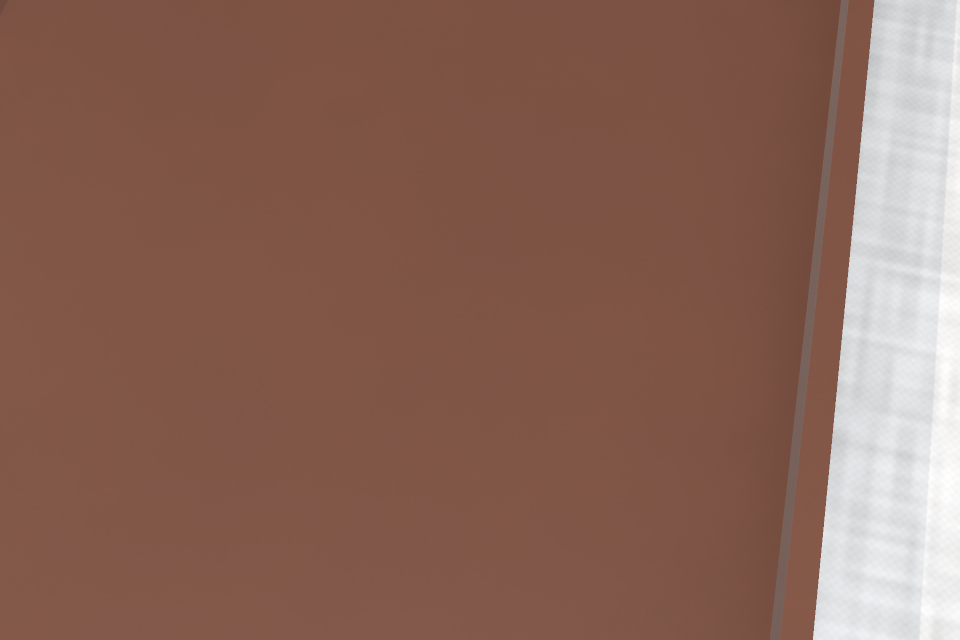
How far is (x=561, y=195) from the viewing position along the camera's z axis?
43.6cm

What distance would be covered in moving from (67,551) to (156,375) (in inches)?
1.87

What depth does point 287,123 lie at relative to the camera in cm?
44.4

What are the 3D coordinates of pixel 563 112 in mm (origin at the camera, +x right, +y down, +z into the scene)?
(22, -54, 451)

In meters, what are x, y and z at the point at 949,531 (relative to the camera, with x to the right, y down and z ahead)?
(0.106, 0.048, 0.391)

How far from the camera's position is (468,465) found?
1.283 ft

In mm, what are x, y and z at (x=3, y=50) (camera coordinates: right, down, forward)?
(-124, -70, 453)

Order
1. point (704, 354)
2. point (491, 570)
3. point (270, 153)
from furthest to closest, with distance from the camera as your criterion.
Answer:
point (270, 153), point (704, 354), point (491, 570)

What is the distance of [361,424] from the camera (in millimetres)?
396

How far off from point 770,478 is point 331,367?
10.4cm

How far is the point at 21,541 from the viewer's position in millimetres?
375

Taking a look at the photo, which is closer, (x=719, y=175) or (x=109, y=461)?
(x=109, y=461)

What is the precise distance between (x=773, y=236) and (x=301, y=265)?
0.383 feet

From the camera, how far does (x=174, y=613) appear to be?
0.368 metres

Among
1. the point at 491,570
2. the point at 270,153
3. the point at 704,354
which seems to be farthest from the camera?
the point at 270,153

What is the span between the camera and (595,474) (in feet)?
1.284

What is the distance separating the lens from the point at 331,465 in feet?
1.277

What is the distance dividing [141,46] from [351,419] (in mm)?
127

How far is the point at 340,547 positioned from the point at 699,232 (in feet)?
0.403

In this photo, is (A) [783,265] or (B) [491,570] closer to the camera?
(B) [491,570]

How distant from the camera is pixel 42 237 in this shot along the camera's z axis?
0.420m

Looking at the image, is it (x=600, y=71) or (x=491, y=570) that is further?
(x=600, y=71)

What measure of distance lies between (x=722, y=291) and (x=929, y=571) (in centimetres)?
8.3
